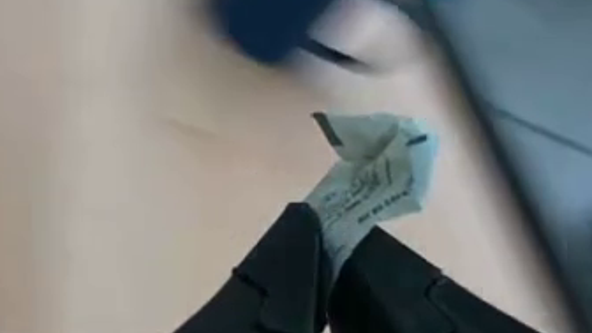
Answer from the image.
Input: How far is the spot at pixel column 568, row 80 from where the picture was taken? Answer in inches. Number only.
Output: 111.4
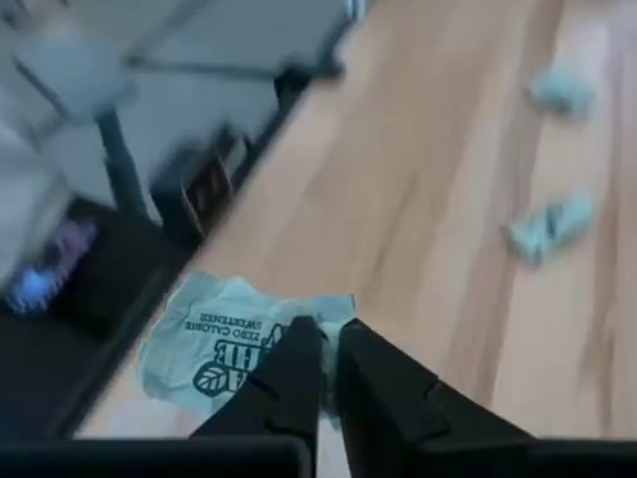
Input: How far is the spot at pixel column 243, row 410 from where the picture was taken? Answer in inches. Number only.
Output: 2.5
